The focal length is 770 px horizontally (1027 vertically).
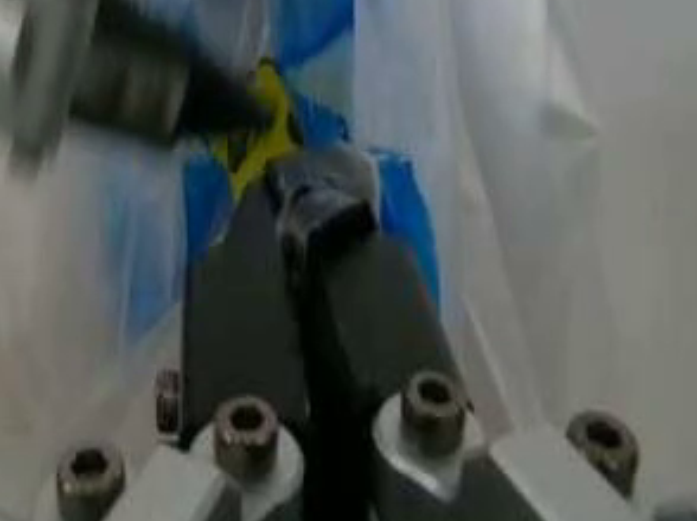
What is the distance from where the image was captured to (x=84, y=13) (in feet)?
0.606

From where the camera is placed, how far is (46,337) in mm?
415

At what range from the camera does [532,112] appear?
28.6 centimetres

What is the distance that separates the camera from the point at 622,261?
430 millimetres

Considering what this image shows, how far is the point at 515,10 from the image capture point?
0.949 ft

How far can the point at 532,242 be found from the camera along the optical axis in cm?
29.6

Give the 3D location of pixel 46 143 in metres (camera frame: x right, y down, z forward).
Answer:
(-0.079, -0.023, 0.190)

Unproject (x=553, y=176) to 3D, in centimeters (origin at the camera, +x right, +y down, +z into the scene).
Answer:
(7.1, -2.3, 29.0)

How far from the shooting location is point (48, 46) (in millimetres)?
183

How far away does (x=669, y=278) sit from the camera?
43.2 centimetres

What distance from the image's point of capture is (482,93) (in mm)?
289

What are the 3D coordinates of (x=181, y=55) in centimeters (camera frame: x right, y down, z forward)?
(-4.6, -4.2, 20.6)
